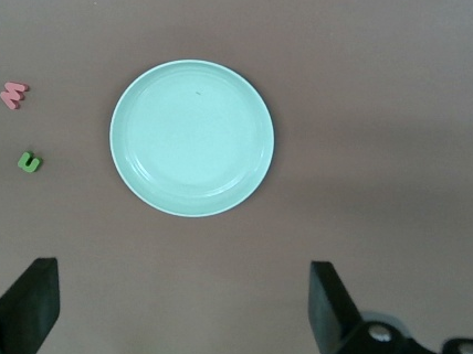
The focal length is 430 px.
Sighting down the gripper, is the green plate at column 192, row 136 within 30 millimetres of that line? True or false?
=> true
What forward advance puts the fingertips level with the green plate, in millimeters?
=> 376 millimetres
